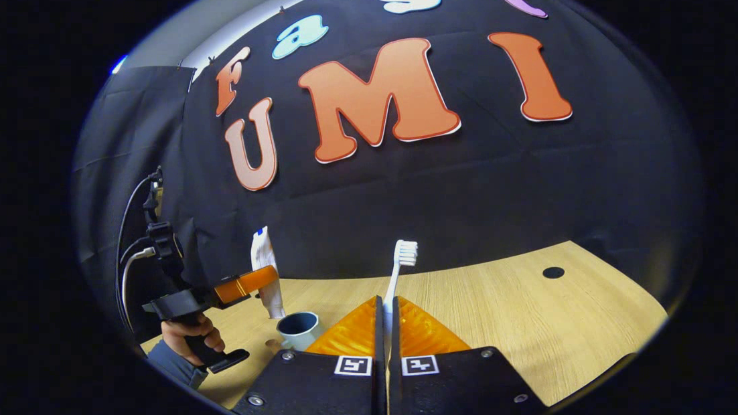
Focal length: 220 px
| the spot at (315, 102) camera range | 48.5 centimeters |
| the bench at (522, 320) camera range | 22.7 centimeters |
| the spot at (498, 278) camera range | 37.6 centimeters |
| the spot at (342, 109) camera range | 46.8 centimeters |
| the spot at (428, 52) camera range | 35.8 centimeters |
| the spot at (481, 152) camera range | 40.1 centimeters |
